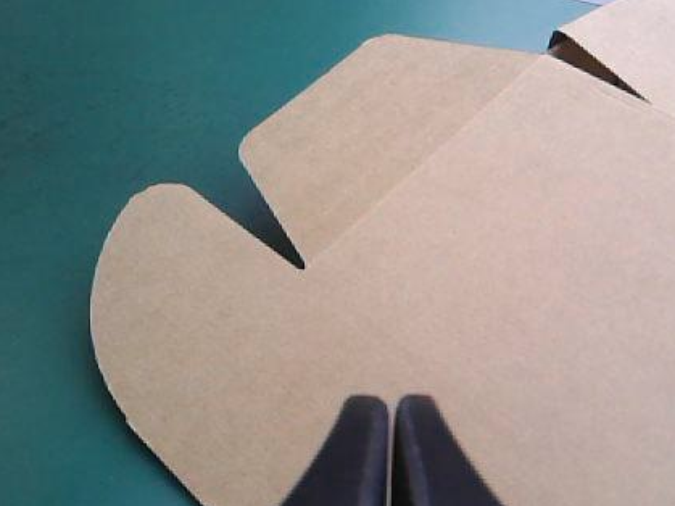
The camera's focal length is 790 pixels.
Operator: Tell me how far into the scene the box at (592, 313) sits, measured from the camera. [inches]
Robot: Looking through the camera, the box at (592, 313) is about 13.2 inches away.
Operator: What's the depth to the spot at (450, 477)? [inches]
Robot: The picture puts the spot at (450, 477) at a depth of 3.7 inches.
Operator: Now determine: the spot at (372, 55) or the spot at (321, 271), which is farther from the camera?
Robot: As for the spot at (372, 55) and the spot at (321, 271), the farther away is the spot at (372, 55).
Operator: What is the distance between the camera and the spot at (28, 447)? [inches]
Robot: The spot at (28, 447) sits 13.1 inches from the camera.
